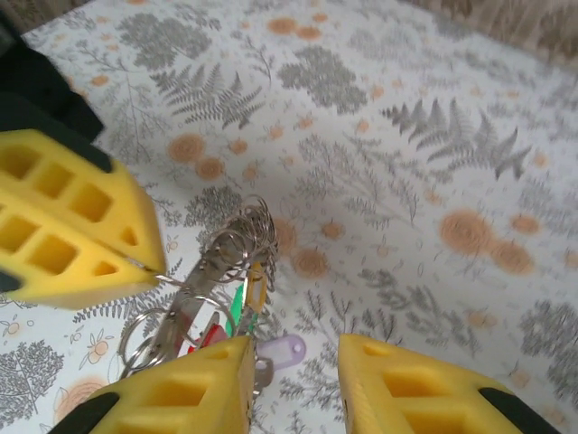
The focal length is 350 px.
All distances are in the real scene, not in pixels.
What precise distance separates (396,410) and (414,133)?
0.361 metres

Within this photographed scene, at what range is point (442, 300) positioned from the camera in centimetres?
28.7

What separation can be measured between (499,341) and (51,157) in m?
0.307

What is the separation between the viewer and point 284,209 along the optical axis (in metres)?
0.338

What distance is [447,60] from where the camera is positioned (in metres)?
0.436

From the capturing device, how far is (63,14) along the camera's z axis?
53.5 centimetres

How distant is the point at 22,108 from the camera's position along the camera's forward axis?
10.7 centimetres

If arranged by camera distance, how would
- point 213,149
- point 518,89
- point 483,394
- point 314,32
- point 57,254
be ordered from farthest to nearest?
1. point 314,32
2. point 518,89
3. point 213,149
4. point 57,254
5. point 483,394

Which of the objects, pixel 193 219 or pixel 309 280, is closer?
pixel 309 280

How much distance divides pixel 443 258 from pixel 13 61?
309 millimetres

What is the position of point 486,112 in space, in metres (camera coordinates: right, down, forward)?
(0.216, -0.116, 0.389)

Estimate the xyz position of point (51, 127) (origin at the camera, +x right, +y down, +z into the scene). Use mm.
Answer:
(-75, -28, 110)

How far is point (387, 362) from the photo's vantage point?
73 millimetres

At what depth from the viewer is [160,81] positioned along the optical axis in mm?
440

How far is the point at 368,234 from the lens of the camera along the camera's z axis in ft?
1.051

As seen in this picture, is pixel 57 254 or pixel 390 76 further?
pixel 390 76

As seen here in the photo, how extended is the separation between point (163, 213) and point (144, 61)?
0.246 meters

